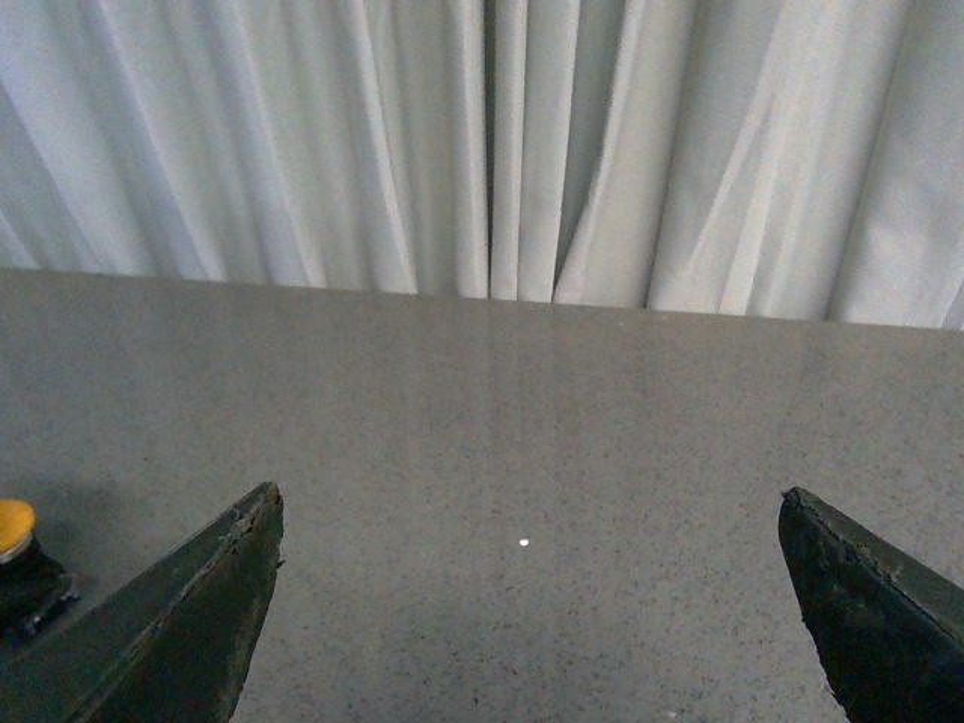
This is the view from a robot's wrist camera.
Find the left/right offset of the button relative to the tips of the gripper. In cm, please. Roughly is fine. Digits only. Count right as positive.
-27
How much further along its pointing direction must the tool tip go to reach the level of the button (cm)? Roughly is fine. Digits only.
16
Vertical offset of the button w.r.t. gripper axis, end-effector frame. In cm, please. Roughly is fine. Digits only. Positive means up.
-17
